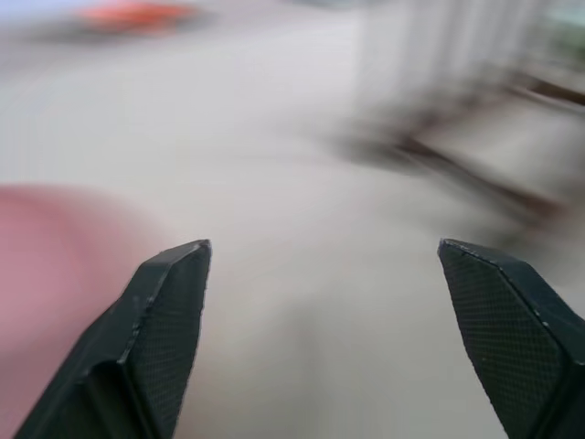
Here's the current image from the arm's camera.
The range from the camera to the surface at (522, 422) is 3 inches.
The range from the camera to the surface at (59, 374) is 2 inches.
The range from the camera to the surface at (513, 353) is 3 inches.
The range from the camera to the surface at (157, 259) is 3 inches.
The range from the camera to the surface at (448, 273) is 4 inches.
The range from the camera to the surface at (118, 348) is 2 inches.
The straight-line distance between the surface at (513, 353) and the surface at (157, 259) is 3 inches.
